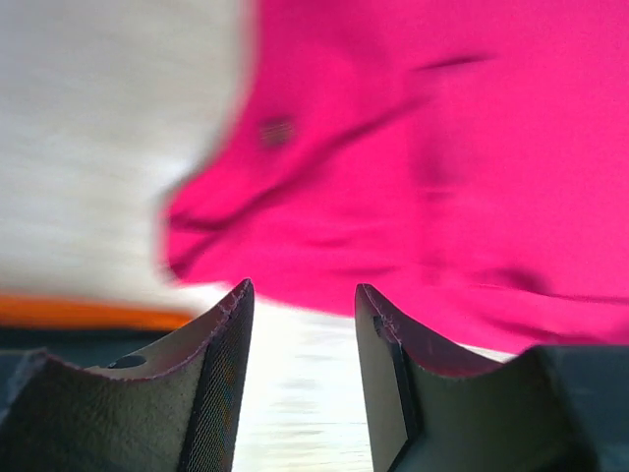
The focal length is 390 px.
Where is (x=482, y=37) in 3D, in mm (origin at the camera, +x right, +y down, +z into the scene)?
(97, -116, 222)

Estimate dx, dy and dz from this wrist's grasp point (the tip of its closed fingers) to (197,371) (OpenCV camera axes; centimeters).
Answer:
(-1.8, 0.6, -8.0)

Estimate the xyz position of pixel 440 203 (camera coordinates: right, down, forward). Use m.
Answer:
(0.088, -0.025, 0.270)

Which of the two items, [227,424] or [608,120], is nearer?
[227,424]

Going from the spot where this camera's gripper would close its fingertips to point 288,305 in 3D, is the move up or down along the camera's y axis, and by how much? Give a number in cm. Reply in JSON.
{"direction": "down", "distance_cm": 3.1}

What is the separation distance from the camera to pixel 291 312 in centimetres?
28.7

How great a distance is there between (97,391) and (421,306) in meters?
0.300

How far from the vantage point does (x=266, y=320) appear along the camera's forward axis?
284 mm

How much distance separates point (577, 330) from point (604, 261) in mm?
96

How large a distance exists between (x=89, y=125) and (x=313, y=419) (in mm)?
307

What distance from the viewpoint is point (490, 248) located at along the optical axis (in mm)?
310

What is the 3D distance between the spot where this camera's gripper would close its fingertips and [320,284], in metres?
0.127

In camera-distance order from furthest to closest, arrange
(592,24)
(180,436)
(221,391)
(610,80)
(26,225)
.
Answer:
1. (610,80)
2. (592,24)
3. (26,225)
4. (221,391)
5. (180,436)

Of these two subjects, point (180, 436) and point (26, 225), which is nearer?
point (180, 436)

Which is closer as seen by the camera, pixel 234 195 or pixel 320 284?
pixel 234 195

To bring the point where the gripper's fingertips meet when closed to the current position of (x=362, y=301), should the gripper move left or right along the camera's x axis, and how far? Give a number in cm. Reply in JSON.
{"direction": "right", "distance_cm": 1.8}

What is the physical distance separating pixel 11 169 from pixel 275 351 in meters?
0.206

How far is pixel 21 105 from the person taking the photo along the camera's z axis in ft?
0.573

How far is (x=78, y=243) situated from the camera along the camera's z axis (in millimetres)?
214

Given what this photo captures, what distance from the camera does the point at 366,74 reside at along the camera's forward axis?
0.211m

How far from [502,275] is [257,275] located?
0.215 meters

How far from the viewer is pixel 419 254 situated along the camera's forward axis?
11.28 inches

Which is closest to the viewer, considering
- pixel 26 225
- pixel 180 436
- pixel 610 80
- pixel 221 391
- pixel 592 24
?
pixel 180 436

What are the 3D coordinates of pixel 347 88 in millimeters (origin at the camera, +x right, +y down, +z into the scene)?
(18, -83, 212)

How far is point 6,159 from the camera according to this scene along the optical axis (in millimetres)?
184

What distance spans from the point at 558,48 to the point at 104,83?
264 mm

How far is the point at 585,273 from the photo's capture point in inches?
14.62
